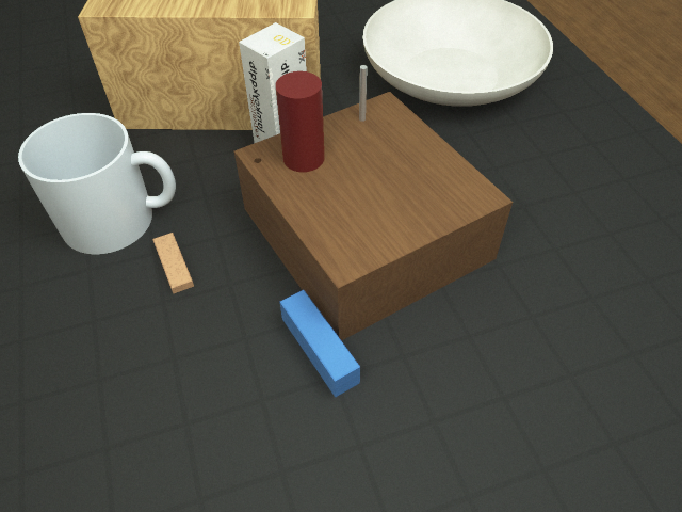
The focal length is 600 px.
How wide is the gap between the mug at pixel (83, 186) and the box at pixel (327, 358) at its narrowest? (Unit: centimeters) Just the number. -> 14.3
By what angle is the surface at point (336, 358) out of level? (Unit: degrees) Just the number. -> 0
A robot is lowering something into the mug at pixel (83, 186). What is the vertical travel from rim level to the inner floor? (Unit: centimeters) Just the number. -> 8.2
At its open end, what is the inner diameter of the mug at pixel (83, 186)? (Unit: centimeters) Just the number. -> 7.8
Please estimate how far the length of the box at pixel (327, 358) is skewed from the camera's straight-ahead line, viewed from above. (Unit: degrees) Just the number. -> 32
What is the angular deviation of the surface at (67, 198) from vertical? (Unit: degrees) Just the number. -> 1
